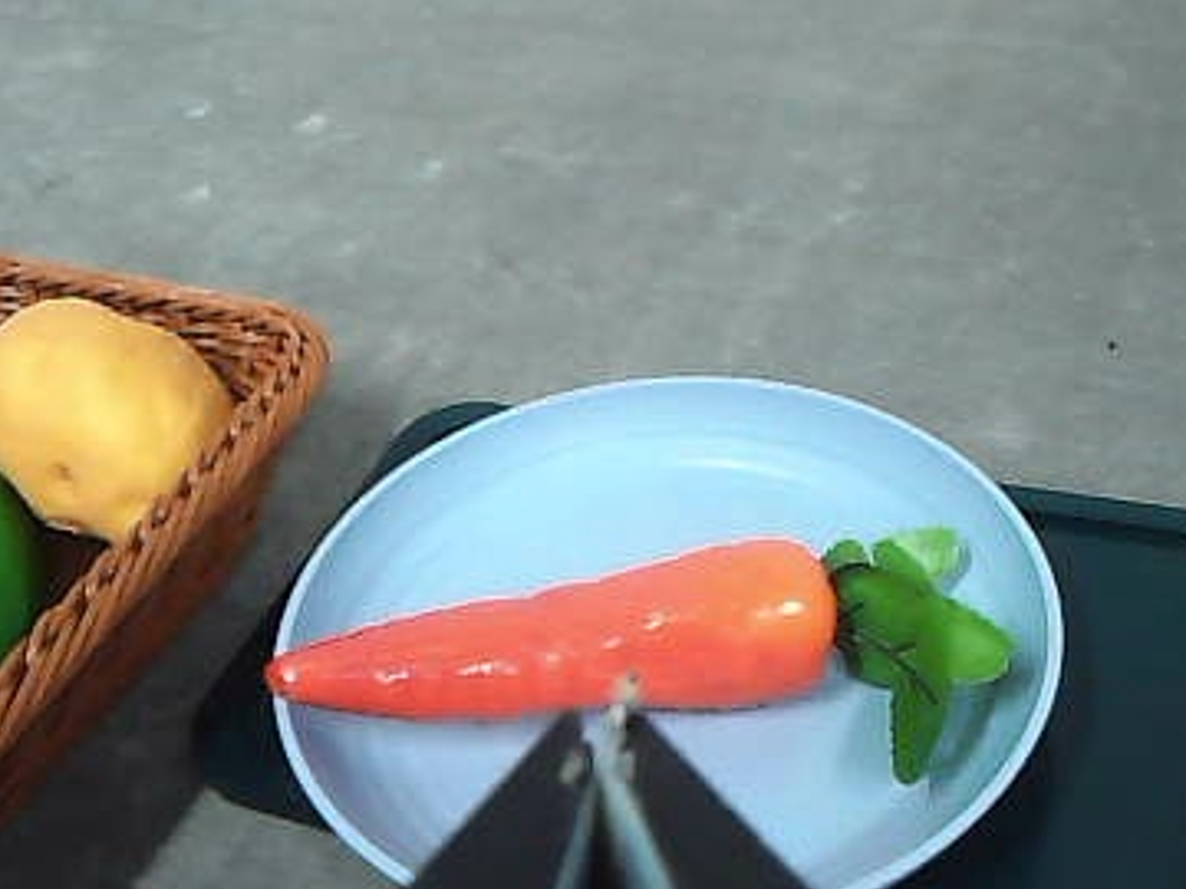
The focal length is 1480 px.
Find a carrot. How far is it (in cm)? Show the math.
Pixel: (723, 623)
Opposite edges: (323, 707), (834, 605)
Span in the image = sqrt((834 - 323)^2 + (707 - 605)^2) = 521 px
Actual span ≈ 12.6 cm
Distance from the camera = focal length * actual span / span in the image = 1480 * 12.6 / 521 = 35.8 cm
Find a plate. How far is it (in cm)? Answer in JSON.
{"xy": [591, 482], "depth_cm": 44.5}
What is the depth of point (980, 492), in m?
0.40
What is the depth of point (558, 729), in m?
0.12
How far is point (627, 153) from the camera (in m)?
0.63
